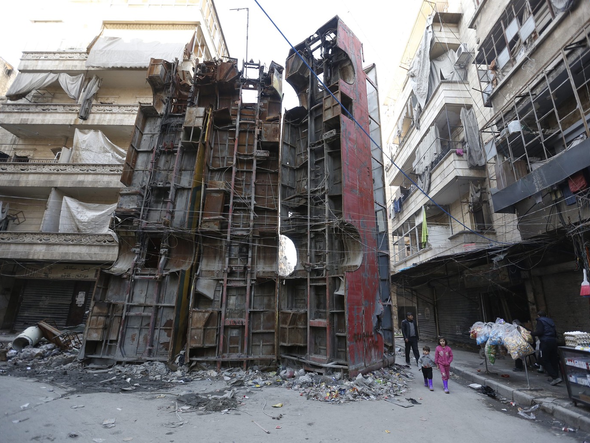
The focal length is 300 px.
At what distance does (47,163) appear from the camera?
18.9 m

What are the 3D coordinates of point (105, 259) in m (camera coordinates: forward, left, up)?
(17.26, 10.49, -2.11)

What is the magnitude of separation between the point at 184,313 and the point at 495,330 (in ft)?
33.7

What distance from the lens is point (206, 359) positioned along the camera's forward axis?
10411 mm

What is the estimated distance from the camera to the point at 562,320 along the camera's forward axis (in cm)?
1000

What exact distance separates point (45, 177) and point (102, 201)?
311 centimetres

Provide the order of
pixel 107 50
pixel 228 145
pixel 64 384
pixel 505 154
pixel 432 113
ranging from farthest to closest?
pixel 107 50 > pixel 432 113 > pixel 228 145 > pixel 505 154 > pixel 64 384

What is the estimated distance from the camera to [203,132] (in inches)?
518

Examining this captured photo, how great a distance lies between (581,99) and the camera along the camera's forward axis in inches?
349

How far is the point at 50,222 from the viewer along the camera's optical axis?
18.5 m

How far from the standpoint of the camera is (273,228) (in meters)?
11.9

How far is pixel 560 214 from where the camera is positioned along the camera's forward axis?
8168mm

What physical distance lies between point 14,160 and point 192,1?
16.7 metres

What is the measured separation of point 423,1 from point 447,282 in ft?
56.5

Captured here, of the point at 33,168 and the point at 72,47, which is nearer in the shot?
the point at 33,168

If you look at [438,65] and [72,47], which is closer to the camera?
[438,65]

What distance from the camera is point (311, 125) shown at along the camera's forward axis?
496 inches

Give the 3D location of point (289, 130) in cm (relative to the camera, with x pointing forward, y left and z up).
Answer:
(1351, 21, 405)

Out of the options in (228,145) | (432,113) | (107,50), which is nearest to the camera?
(228,145)

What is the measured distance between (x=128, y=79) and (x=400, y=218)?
873 inches

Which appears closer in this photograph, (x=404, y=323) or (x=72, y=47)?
(x=404, y=323)

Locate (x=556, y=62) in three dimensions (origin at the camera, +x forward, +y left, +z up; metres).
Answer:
(8.68, -7.85, 4.76)

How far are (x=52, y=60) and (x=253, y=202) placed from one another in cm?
2065
